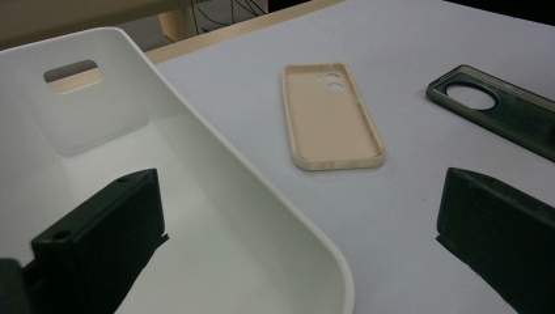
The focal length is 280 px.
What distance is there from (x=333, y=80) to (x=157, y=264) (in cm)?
27.2

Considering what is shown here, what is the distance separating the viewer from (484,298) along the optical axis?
6.66 inches

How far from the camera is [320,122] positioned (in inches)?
11.35

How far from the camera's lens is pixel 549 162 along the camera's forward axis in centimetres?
24.6

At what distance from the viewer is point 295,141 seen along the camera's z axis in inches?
10.57

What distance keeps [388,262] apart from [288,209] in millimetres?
114

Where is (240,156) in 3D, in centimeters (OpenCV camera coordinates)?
(-1.6, 0.0, 12.8)

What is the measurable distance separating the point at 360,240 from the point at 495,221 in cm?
13.8

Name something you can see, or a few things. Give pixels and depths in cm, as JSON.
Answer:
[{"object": "dark translucent phone case", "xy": [504, 109], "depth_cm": 29.5}, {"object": "beige phone case", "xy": [330, 118], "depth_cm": 29.3}, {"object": "bin", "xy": [216, 138], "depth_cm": 13.9}]

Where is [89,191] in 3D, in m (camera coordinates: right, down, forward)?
(-0.152, 0.029, 0.229)

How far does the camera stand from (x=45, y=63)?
0.21 m

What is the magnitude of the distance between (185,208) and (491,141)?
0.928 feet

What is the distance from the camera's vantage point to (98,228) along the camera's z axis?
0.201 feet

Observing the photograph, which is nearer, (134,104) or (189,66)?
(134,104)

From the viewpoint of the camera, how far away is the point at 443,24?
458mm

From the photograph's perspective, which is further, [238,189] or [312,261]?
[238,189]

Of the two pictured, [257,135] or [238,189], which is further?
[257,135]

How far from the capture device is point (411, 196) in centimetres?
22.4
